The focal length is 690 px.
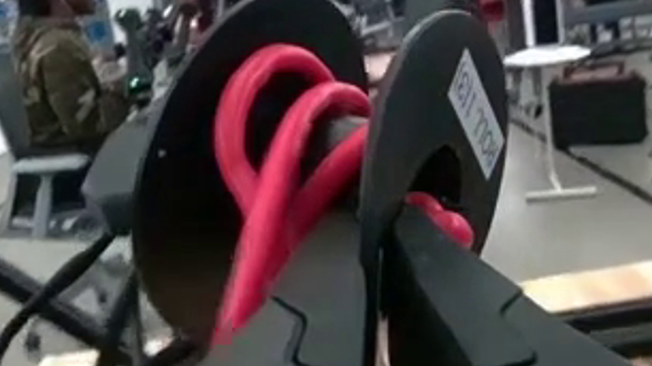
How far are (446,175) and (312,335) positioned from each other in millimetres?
67

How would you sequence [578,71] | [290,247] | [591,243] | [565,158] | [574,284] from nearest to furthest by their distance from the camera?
[290,247] → [574,284] → [591,243] → [565,158] → [578,71]

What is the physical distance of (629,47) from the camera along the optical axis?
5.15 meters

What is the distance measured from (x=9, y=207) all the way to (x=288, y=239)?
2.73 m

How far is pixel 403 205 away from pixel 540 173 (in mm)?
3746

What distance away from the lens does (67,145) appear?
8.271ft

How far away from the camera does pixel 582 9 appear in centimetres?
494.0

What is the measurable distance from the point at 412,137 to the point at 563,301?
0.72 metres

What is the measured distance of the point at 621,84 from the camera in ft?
12.85

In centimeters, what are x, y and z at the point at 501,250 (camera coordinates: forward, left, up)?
(286.5, -71.3, -26.6)

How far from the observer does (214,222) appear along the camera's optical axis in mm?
124

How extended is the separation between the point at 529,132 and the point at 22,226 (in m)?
3.10

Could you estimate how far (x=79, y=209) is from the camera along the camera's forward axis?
2.57m

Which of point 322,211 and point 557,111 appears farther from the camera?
point 557,111

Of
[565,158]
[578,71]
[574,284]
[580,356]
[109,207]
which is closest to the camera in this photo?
[580,356]

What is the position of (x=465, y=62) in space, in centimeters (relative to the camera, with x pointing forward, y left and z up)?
(12.5, -2.5, 2.2)

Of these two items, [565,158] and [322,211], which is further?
[565,158]

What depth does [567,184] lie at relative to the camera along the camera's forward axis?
11.468 feet

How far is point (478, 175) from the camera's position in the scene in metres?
0.14

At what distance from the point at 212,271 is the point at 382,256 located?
0.138 ft

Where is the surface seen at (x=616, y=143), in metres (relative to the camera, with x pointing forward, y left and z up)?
(4.004, -1.665, 0.233)

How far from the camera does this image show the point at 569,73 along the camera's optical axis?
4146 millimetres

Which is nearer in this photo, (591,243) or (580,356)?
(580,356)
